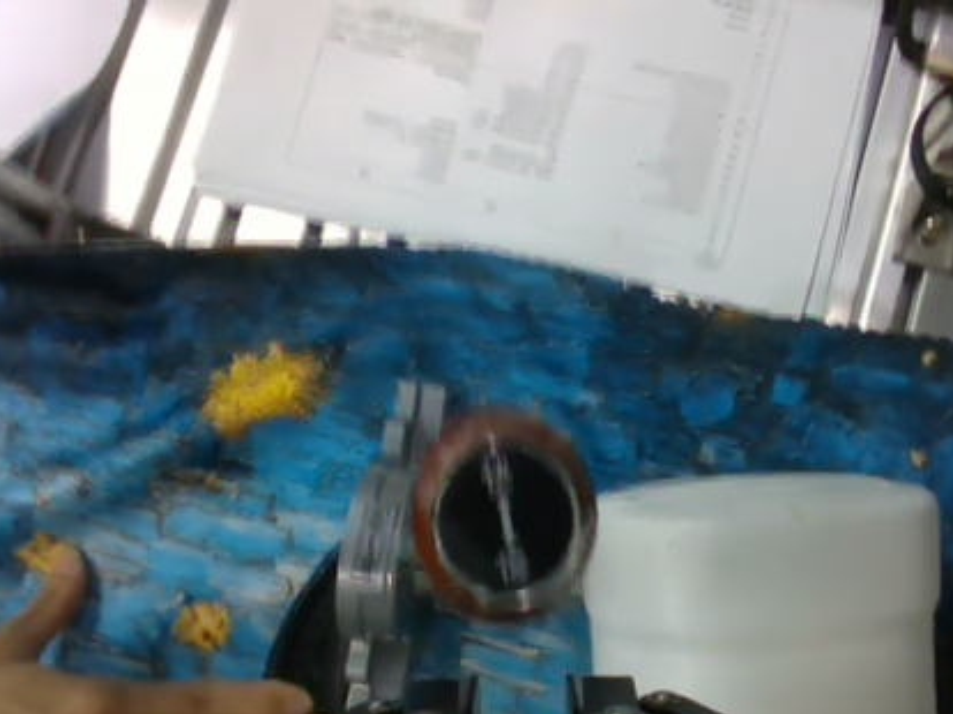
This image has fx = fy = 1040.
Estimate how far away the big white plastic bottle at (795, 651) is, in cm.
36.2
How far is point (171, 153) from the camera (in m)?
0.50
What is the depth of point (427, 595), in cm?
46.7
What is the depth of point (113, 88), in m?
0.51
